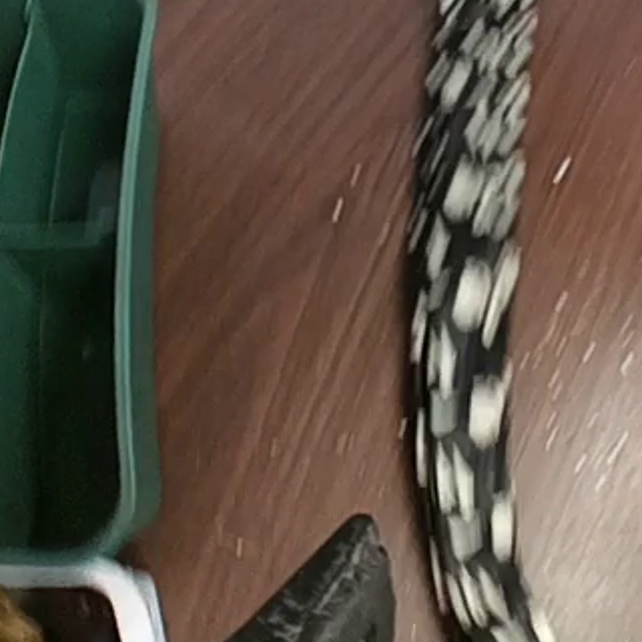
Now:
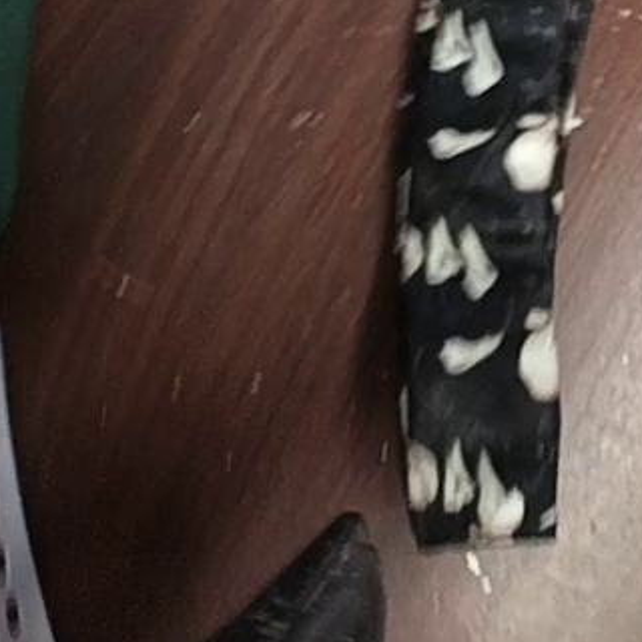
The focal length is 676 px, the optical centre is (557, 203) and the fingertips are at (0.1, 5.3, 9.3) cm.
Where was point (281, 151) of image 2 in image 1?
[333, 460]
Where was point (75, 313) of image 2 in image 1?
[207, 568]
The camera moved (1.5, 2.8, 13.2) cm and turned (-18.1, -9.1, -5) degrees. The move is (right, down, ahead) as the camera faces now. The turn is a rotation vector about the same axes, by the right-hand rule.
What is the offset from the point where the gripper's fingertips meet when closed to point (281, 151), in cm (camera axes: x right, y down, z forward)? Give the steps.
Match in image 1: (333, 460)
Lens distortion: too large to triangulate
Estimated depth ~ 16.3 cm
Right of the camera ~ -7.0 cm
Down from the camera ~ -1.3 cm
Offset = (right, down, depth) - fingertips = (-7.0, -1.3, 16.3) - (0.1, 5.3, 9.3) = (-7.1, -6.6, 7.0) cm
Between the fingers? no
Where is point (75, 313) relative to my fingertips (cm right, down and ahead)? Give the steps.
Match in image 1: (207, 568)
Lens distortion: significant, but it mostly cancels in the depth
Corrected for the turn = (207, 568) rotated by (18.1, 9.1, 5) degrees = (344, 290)
Parallax in x = 344 - 75 = 269 px
Pixels from centre = 344 - 557 = -213 px
Depth = (focal length * move right - pixels from centre * move ahead) / parallax = (676 * 1.5 - (-213) * 13.2) / 269 = (1014 - (-2811.6)) / 269 = 3825.6 / 269 = 14.2 cm
Right of the camera ~ -12.4 cm
Down from the camera ~ 2.8 cm
Offset = (right, down, depth) - fingertips = (-12.4, 2.8, 14.2) - (0.1, 5.3, 9.3) = (-12.5, -2.5, 4.9) cm
Between the fingers? no
